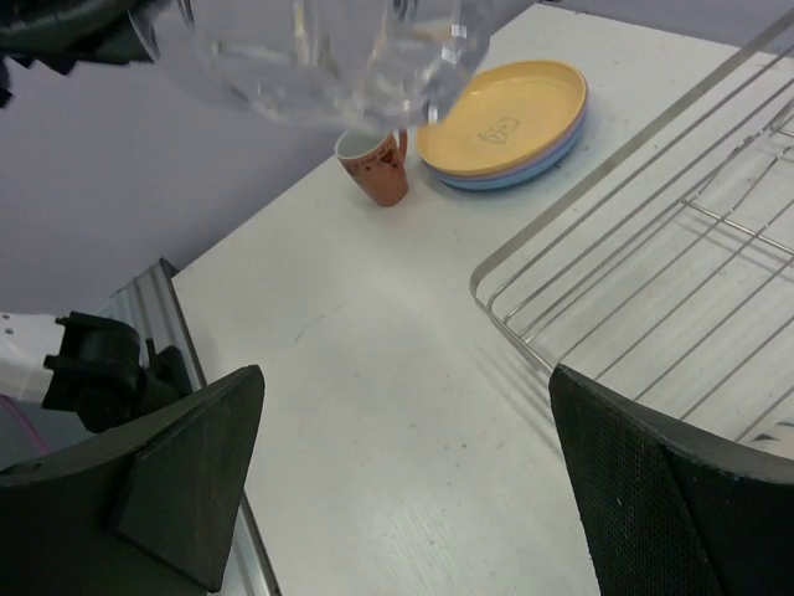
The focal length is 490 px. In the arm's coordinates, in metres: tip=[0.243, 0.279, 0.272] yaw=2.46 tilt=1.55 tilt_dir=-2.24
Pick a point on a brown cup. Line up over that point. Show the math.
Brown cup: pixel (370, 158)
Where the gripper would land: (542, 545)
Offset right in the picture ≈ -0.109 m
Offset up in the picture ≈ 0.380 m
Picture right, in the arm's axes = (cos(yaw), sin(yaw)) = (cos(2.46), sin(2.46)) = (-0.777, 0.630)
Picture up, in the arm's axes = (-sin(yaw), cos(yaw)) = (-0.630, -0.777)
Move = offset right · picture right + offset up · picture up = -0.109 · (-0.777, 0.630) + 0.380 · (-0.630, -0.777) = (-0.155, -0.364) m
Target = tip + move = (0.243, 0.279) + (-0.155, -0.364) = (0.088, -0.085) m
Distance to move = √((-0.155)² + (-0.364)²) = 0.396 m
Lined up before the move (within 0.02 m)? 0.396 ≥ 0.02, so no
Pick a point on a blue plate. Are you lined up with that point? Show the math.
Blue plate: pixel (534, 170)
Where the gripper would land: (542, 545)
Offset right in the picture ≈ 0.055 m
Offset up in the picture ≈ 0.351 m
Picture right, in the arm's axes = (cos(yaw), sin(yaw)) = (cos(2.46), sin(2.46)) = (-0.777, 0.630)
Picture up, in the arm's axes = (-sin(yaw), cos(yaw)) = (-0.630, -0.777)
Move = offset right · picture right + offset up · picture up = 0.055 · (-0.777, 0.630) + 0.351 · (-0.630, -0.777) = (-0.264, -0.238) m
Target = tip + move = (0.243, 0.279) + (-0.264, -0.238) = (-0.021, 0.041) m
Distance to move = √((-0.264)² + (-0.238)²) = 0.355 m
Lined up (within 0.02 m)? 0.355 ≥ 0.02, so no
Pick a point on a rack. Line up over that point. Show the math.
Rack: pixel (660, 291)
Where the gripper would land: (542, 545)
Offset right in the picture ≈ 0.130 m
Offset up in the picture ≈ 0.184 m
Picture right, in the arm's axes = (cos(yaw), sin(yaw)) = (cos(2.46), sin(2.46)) = (-0.777, 0.630)
Picture up, in the arm's axes = (-sin(yaw), cos(yaw)) = (-0.630, -0.777)
Move = offset right · picture right + offset up · picture up = 0.130 · (-0.777, 0.630) + 0.184 · (-0.630, -0.777) = (-0.217, -0.061) m
Target = tip + move = (0.243, 0.279) + (-0.217, -0.061) = (0.026, 0.218) m
Distance to move = √((-0.217)² + (-0.061)²) = 0.225 m
Lined up before the move (within 0.02 m)? 0.225 ≥ 0.02, so no
